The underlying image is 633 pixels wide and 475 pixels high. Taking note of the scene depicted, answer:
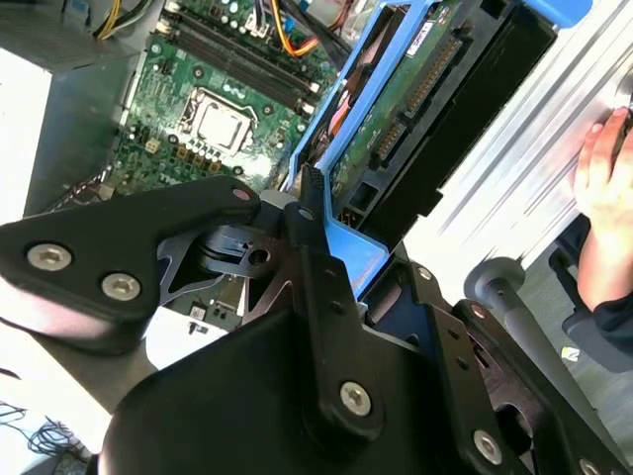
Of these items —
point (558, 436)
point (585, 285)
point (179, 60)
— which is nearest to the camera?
point (558, 436)

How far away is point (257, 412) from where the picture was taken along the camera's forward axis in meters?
0.063

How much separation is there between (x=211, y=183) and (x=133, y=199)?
0.024 meters

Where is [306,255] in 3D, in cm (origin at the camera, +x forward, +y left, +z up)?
(9.5, 0.2, -0.5)

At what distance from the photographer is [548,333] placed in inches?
65.95

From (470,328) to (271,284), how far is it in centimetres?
6.0

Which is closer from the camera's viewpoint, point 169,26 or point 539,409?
point 539,409

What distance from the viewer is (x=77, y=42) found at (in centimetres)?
32.1

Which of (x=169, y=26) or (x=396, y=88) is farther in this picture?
(x=169, y=26)

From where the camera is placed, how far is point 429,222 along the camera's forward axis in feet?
1.596

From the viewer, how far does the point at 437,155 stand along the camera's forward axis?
0.130 m

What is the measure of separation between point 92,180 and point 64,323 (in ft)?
1.332

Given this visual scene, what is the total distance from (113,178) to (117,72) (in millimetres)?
125

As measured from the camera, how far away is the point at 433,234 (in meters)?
0.494

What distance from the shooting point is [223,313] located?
0.362 meters

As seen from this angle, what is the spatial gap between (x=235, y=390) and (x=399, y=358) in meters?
0.040

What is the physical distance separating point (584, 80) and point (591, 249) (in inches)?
9.68

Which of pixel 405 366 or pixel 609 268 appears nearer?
pixel 405 366

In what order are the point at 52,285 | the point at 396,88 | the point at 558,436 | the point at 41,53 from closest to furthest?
the point at 52,285 < the point at 558,436 < the point at 396,88 < the point at 41,53

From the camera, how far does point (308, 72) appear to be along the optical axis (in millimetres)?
379

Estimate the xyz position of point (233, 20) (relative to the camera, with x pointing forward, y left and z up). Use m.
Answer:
(0.353, 0.074, 0.194)

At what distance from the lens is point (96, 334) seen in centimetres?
6.5

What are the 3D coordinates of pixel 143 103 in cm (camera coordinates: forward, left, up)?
(39.5, 17.4, 13.3)
